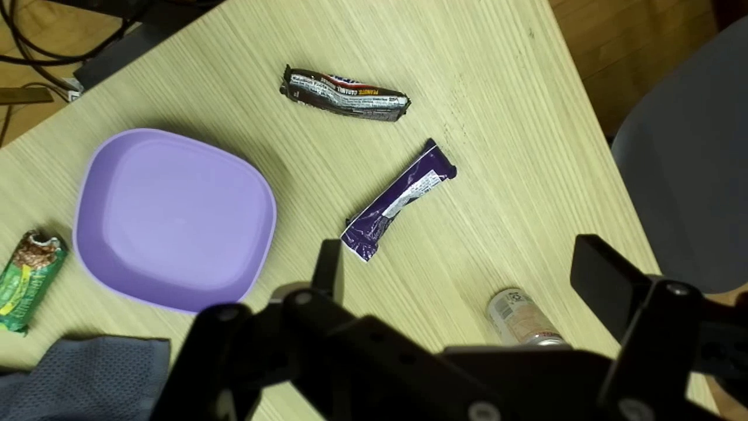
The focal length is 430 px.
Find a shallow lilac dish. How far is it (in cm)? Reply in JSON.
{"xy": [175, 218], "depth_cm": 45.4}
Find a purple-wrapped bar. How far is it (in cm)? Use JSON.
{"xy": [399, 200], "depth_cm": 44.7}
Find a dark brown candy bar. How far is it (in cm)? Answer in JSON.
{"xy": [345, 95], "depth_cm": 41.7}
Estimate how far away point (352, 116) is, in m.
0.42
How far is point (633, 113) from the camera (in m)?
0.70
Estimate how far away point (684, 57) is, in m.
1.21
